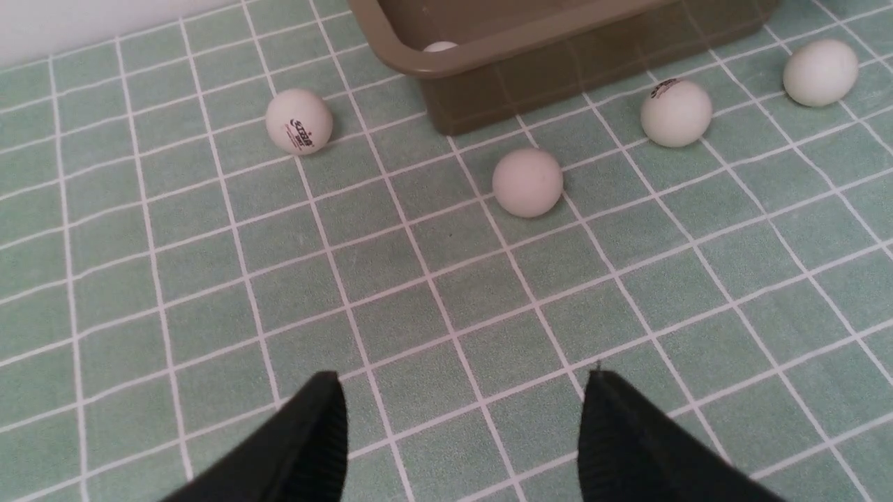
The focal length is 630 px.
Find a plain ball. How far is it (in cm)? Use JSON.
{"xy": [528, 176], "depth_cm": 34.6}
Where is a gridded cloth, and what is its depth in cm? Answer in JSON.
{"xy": [221, 267], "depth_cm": 36.3}
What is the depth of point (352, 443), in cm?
30.8
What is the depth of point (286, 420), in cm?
9.5
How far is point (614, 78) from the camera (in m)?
0.414
